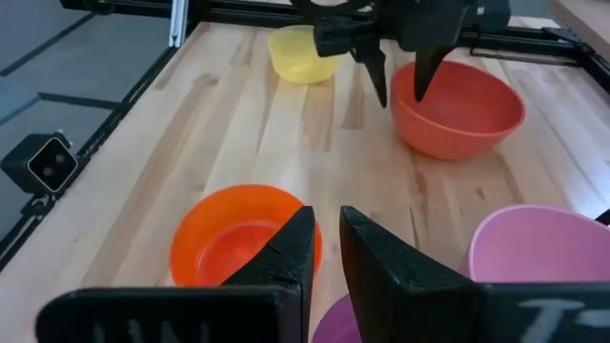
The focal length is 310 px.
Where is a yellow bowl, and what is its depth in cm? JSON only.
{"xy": [299, 66], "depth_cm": 46.3}
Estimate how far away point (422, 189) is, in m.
0.348
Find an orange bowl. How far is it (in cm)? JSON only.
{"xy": [469, 113], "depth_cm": 40.3}
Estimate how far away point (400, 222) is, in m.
0.317
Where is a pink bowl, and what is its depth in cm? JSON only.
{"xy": [538, 243], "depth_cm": 25.7}
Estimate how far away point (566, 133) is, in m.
0.428
